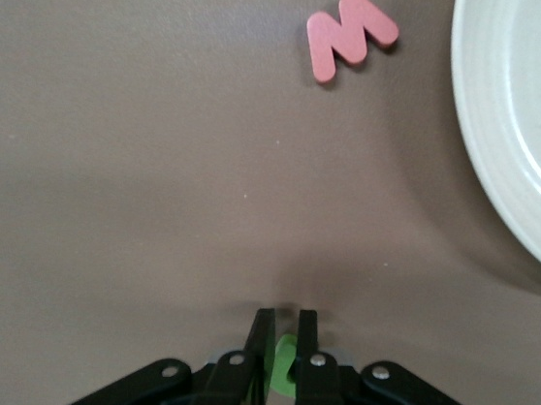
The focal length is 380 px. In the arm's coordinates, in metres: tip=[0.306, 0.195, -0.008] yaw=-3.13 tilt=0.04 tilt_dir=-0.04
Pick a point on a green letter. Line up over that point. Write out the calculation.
Green letter: at (284, 366)
Spot straight below the gripper: (288, 331)
Offset right in the image: about -0.002 m
Offset up in the image: about -0.014 m
Image right, in the arm's axes = (cos(yaw), sin(yaw)) = (cos(-3.13), sin(-3.13)) = (-1.000, -0.012)
Image up, in the arm's axes = (-sin(yaw), cos(yaw)) = (0.012, -1.000)
Move = offset right * image right + offset up * image up = -0.002 * (-1.000, -0.012) + (-0.014) * (0.012, -1.000) = (0.002, 0.014) m
Target = tip + move = (0.306, 0.195) + (0.002, 0.014) = (0.308, 0.209) m
Length of the move = sqrt(0.002^2 + 0.014^2) = 0.014 m
Lined up to begin with (within 0.02 m)? 0.014 < 0.02, so yes
